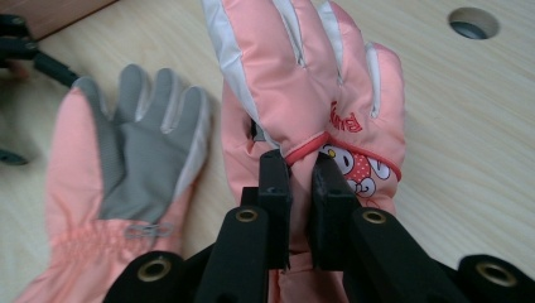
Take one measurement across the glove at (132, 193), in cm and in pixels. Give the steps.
Actual size ≈ 9.5 cm
Endpoints: (47, 175), (186, 205)
Size in the image = √((186 − 47)² + (205 − 175)²) = 142 px
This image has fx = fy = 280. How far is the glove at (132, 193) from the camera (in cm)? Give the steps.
Depth = focal length × actual size / size in the image = 280 × 9.5 / 142 = 18.7 cm
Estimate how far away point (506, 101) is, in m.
0.24
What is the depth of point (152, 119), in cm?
22.2
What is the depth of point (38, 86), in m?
0.28
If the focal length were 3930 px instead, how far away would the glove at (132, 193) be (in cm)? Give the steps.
Depth = focal length × actual size / size in the image = 3930 × 9.5 / 142 = 262.9 cm
